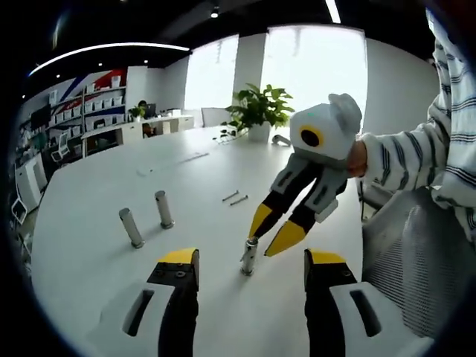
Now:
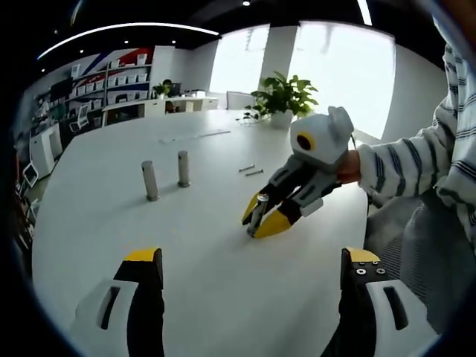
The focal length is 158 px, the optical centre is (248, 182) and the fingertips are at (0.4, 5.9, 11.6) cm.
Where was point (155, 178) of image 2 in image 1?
[135, 225]
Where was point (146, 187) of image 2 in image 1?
[129, 235]
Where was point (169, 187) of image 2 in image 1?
[153, 229]
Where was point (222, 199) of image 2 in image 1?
[210, 237]
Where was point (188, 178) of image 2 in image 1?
[170, 217]
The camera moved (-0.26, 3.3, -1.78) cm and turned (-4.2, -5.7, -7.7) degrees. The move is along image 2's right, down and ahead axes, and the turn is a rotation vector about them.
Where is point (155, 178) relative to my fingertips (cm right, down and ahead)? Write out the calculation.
In image 1: (135, 225)
Lens distortion: too large to triangulate
Depth ≈ 22.2 cm
Right of the camera ≈ -15.1 cm
Down from the camera ≈ -0.6 cm
Offset = (right, down, depth) − fingertips = (-15.1, -0.6, 22.2) − (0.4, 5.9, 11.6) = (-15.5, -6.5, 10.6) cm
Is that point where the fingertips would close? no
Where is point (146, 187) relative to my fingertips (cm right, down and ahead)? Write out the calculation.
In image 1: (129, 235)
Lens distortion: too large to triangulate
Depth ≈ 21.5 cm
Right of the camera ≈ -16.3 cm
Down from the camera ≈ 0.9 cm
Offset = (right, down, depth) − fingertips = (-16.3, 0.9, 21.5) − (0.4, 5.9, 11.6) = (-16.7, -5.0, 9.9) cm
Is that point where the fingertips would close? no
